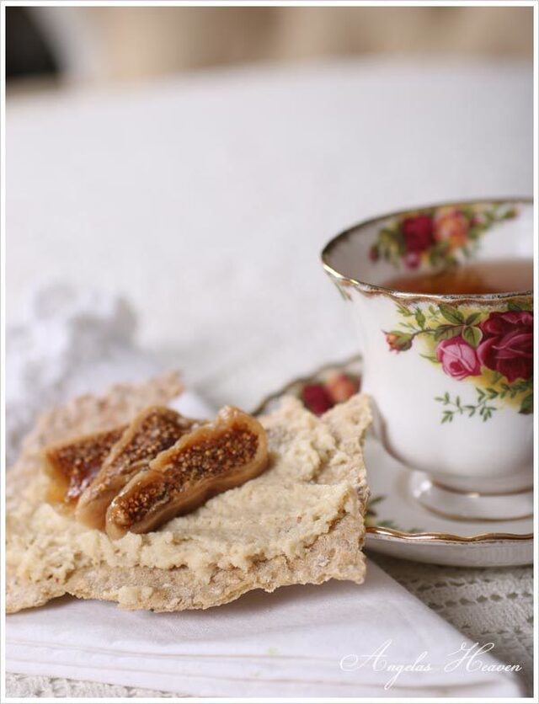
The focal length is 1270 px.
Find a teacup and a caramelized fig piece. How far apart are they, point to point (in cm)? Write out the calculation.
Teacup: at (445, 354), depth ≈ 37.5 cm
Caramelized fig piece: at (190, 473), depth ≈ 35.7 cm
Gap in the image plane ≈ 8.1 cm
Depth gap = 37.5 - 35.7 = 1.8 cm
Total distance = sqrt(gap in the image plane^2 + depth gap^2) = sqrt(8.1^2 + 1.8^2) = 8.3 cm
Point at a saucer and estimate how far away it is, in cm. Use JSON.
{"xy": [413, 518], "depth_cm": 38.8}
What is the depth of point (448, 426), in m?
0.383
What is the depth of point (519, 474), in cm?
39.2
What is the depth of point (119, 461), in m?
0.370
